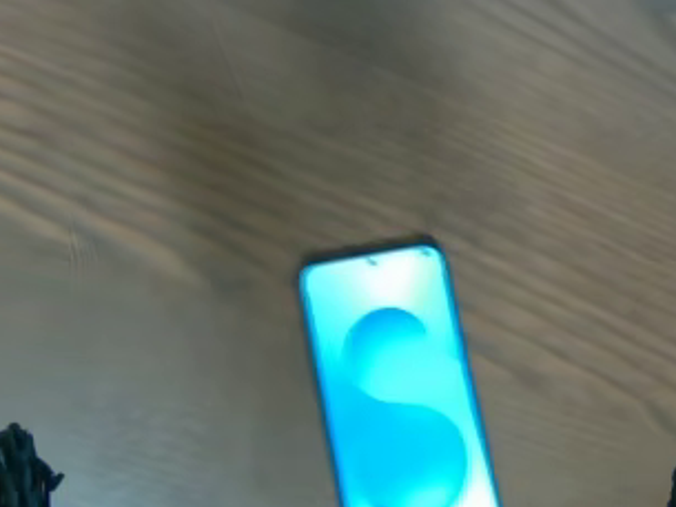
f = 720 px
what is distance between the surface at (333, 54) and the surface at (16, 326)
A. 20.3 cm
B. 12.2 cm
A.
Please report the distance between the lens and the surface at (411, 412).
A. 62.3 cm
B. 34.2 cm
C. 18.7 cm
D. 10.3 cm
B.
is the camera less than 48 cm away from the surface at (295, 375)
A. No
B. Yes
B.
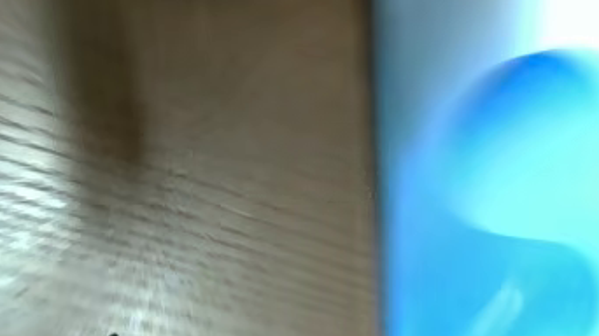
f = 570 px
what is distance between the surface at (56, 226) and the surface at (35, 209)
0.5 cm
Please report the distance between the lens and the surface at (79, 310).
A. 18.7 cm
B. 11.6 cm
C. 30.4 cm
B.
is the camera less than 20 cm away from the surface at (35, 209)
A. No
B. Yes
B.
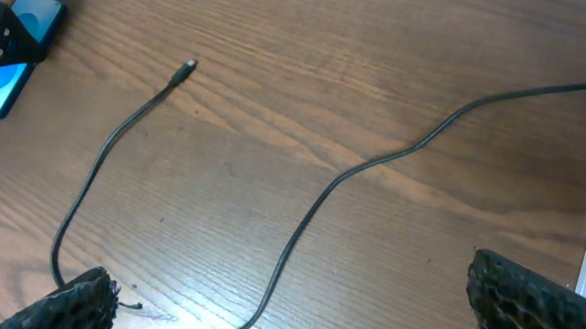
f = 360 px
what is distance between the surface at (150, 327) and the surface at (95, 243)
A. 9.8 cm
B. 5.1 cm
A.
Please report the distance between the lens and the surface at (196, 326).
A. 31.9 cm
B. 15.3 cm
A.
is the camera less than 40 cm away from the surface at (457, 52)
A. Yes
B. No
A.
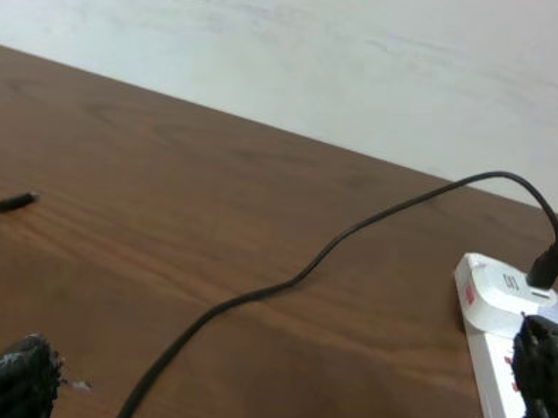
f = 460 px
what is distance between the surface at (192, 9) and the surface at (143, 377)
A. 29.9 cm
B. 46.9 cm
B.
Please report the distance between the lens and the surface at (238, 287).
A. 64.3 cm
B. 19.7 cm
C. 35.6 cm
C.
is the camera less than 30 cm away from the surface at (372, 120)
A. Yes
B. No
B.
